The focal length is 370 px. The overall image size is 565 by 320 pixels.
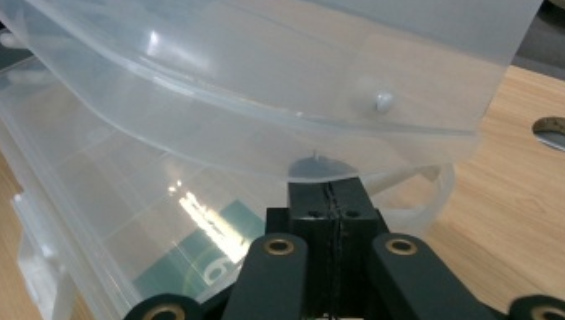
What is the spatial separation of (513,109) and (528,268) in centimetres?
18.2

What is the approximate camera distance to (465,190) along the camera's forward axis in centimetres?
30.6

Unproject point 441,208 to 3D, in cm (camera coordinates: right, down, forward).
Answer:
(12.7, 3.9, 28.7)

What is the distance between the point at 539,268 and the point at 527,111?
18.1 cm

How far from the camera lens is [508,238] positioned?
270 millimetres

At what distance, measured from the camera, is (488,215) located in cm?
28.6

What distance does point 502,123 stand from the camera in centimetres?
35.6

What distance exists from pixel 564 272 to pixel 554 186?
3.14 inches

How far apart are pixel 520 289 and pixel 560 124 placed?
0.621 feet

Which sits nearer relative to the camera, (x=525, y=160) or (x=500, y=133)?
(x=525, y=160)

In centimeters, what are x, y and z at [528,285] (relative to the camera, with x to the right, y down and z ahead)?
(16.9, 8.6, 24.4)

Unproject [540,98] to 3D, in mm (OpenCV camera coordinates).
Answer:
(269, -65, 374)

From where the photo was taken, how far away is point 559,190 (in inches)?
11.59

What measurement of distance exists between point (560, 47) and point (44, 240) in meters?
1.81

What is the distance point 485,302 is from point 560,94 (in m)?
0.26

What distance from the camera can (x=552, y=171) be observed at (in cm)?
30.7

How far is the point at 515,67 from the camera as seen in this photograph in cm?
41.1

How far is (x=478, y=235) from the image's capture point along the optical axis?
27.5 centimetres

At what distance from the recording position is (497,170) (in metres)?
0.32
